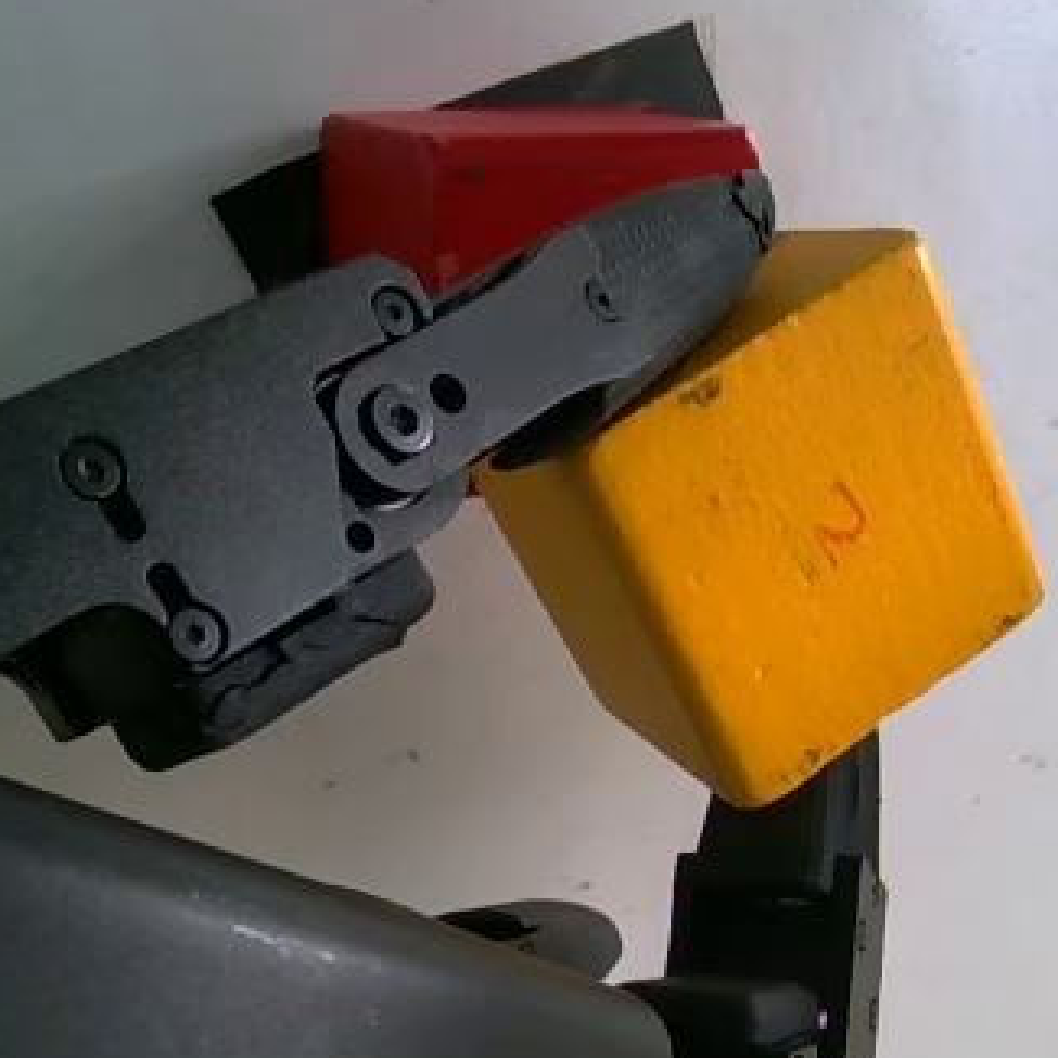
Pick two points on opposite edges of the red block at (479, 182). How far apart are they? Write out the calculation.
True span ≈ 6.5 cm
Edge pixels: (319, 217), (739, 127)
Apparent span = √((739 - 319)² + (217 - 127)²) = 430 px
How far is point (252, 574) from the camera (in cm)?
8.7
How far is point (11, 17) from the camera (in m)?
0.173
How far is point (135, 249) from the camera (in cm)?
19.3
